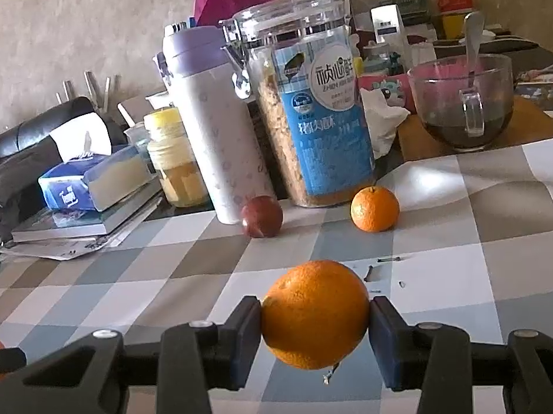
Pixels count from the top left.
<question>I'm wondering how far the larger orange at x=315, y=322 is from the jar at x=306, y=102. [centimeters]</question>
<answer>Just about 25.7 cm.</answer>
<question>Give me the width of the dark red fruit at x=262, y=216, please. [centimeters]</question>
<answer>It's about 3.6 cm across.</answer>
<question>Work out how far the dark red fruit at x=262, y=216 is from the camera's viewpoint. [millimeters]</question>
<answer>The camera is 369 mm from the dark red fruit at x=262, y=216.</answer>
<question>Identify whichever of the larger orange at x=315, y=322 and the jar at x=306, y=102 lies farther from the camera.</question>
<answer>the jar</answer>
